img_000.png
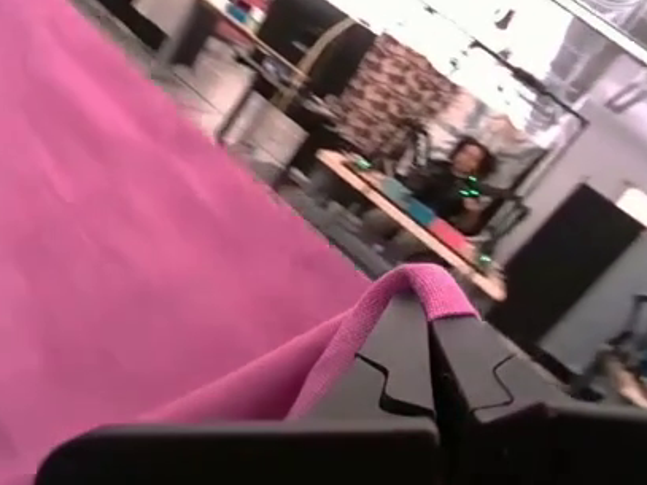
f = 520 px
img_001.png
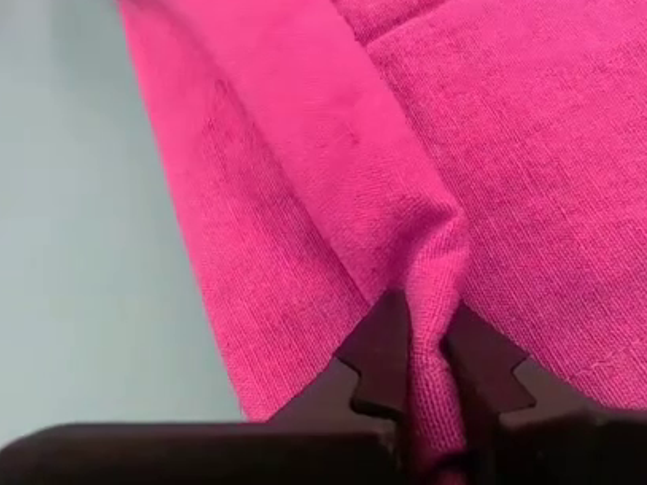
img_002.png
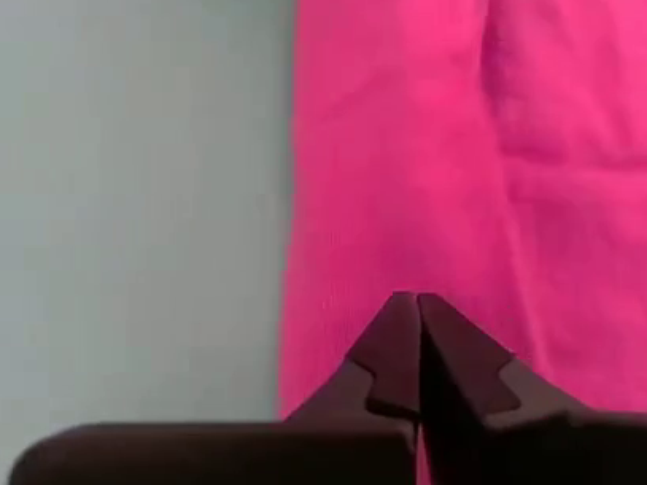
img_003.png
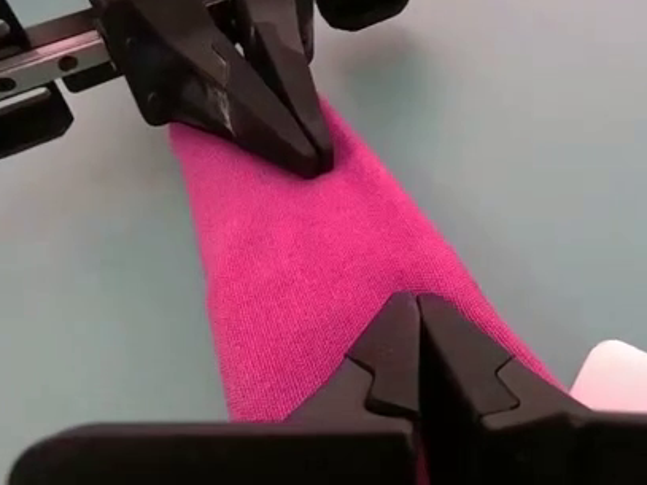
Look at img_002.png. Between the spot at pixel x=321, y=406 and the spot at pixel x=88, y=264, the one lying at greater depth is the spot at pixel x=88, y=264.
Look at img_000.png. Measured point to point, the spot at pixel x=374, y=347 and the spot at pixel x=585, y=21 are sixteen feet apart.
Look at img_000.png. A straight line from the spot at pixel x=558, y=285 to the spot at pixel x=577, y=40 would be seven feet long.
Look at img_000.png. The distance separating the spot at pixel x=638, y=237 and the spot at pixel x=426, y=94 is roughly seven feet.
